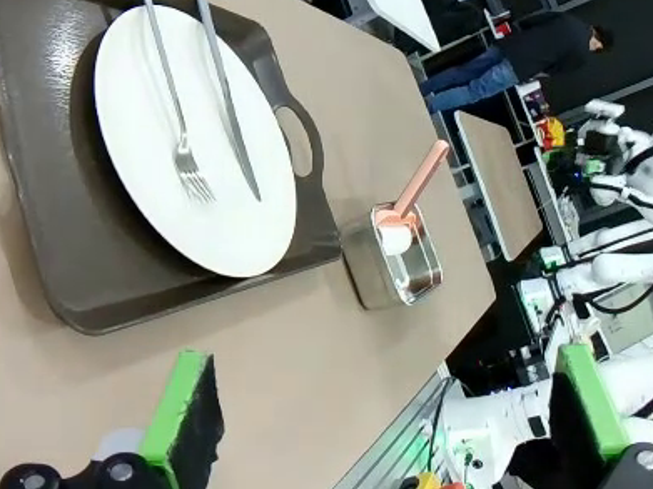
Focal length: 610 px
Let me check the distance from the point at x=476, y=184 to the point at x=381, y=413. Answer in centimetres. Roughly is fine.
roughly 164 cm
What's the distance to the point at x=308, y=177 from the camera position, in centimetres? Roughly is fine.
roughly 67 cm
How far is the point at x=456, y=274 from me, looking through this camera, in centimetres? Roughly is fine.
roughly 108 cm
